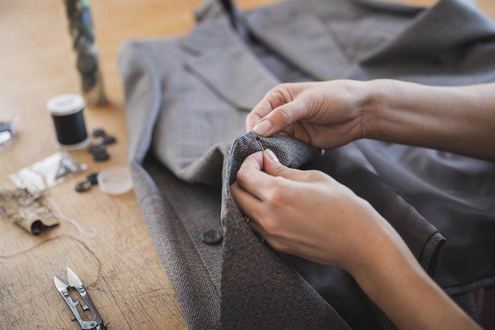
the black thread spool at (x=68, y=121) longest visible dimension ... 5.5 cm
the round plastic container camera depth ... 43.2 cm
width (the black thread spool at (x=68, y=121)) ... 2.9 cm
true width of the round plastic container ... 3.1 cm
